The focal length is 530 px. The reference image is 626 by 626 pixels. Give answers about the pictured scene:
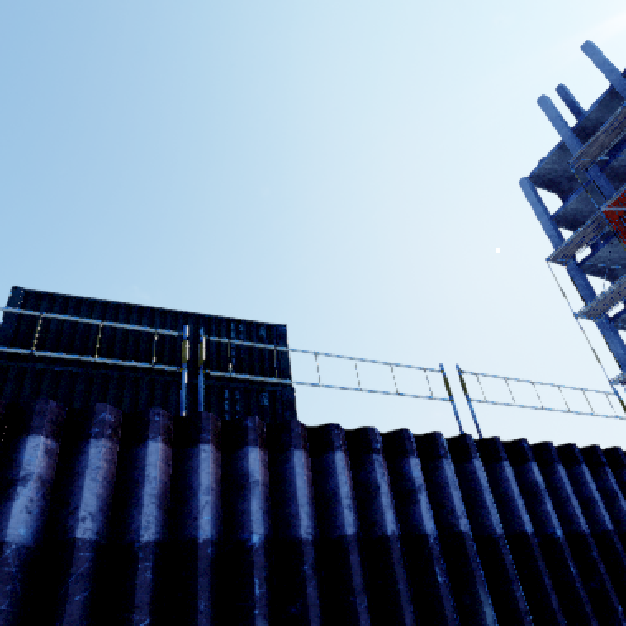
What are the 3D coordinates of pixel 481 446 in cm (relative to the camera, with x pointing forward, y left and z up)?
(714, -229, -179)

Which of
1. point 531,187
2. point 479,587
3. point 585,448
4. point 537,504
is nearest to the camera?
point 479,587

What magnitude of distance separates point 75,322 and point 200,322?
2.66 metres

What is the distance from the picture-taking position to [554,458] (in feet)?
24.3

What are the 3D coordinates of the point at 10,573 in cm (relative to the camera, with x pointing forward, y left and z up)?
(415, 226, -195)

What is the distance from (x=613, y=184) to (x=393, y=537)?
31.9 meters

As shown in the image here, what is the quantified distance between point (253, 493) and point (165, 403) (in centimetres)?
474

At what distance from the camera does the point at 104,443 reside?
5.01 metres

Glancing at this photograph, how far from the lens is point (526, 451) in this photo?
7.24 m

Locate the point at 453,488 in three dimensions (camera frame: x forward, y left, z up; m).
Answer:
(6.35, -1.69, -2.08)

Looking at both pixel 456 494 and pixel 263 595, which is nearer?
pixel 263 595

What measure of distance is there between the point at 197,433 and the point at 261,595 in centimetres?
160

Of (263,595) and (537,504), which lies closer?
(263,595)

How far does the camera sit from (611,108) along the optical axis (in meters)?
30.9

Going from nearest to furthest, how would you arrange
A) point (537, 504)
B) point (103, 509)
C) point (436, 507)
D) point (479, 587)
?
point (103, 509) → point (479, 587) → point (436, 507) → point (537, 504)

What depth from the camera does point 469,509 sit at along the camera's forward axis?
6448 mm

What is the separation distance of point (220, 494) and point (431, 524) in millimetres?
2387

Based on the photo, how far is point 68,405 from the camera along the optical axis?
8.90 m

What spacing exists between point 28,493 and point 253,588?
6.77ft

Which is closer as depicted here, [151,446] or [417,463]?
[151,446]

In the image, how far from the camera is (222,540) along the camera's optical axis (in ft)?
16.6

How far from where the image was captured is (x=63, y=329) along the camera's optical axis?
11.1m

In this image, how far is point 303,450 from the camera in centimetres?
583
